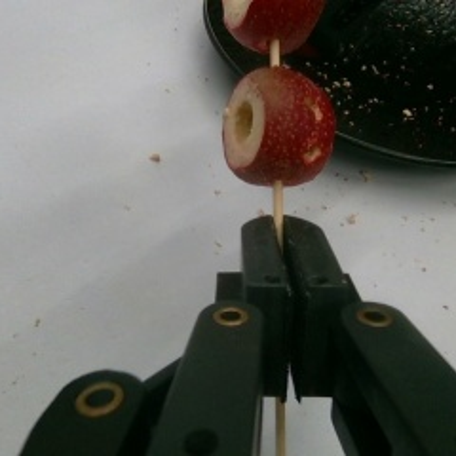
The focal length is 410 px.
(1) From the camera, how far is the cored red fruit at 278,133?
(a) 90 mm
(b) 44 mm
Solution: (a) 90 mm
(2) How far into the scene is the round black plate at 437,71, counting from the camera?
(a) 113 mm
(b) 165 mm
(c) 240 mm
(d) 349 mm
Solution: (c) 240 mm
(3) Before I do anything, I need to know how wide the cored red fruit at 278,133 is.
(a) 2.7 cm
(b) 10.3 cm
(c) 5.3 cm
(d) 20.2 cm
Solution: (a) 2.7 cm
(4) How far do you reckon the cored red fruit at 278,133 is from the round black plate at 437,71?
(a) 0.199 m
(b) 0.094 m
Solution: (a) 0.199 m
